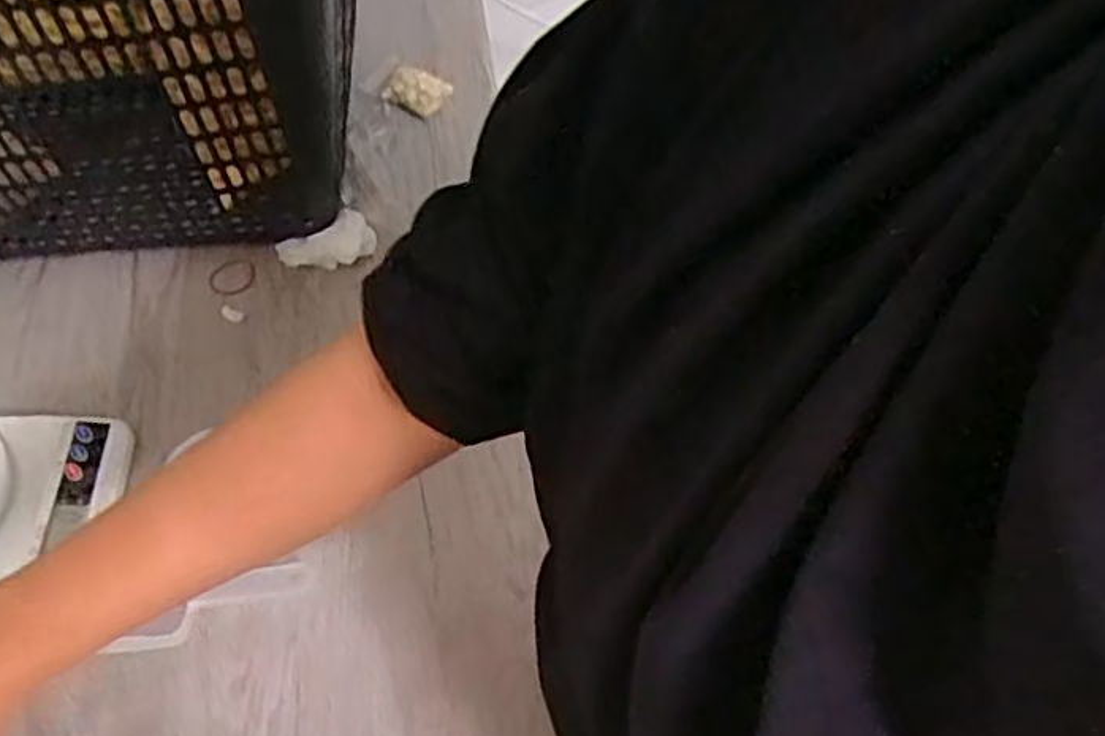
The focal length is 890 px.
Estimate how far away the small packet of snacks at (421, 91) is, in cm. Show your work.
Opposite edges: (387, 76), (444, 105)
Real size ≈ 5.5 cm
Size in the image = √((444 - 387)² + (105 - 76)²) = 64 px
Distance = focal length · real size / size in the image = 890 · 5.5 / 64 = 76.5 cm
